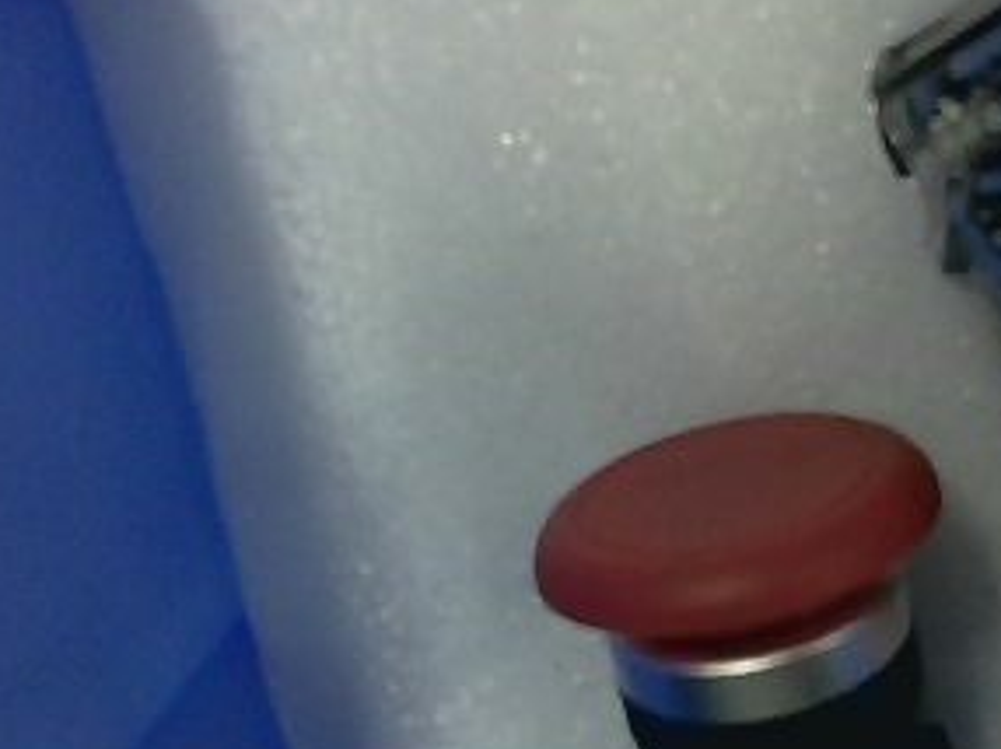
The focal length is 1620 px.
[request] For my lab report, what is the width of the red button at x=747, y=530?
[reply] about 0.043 m
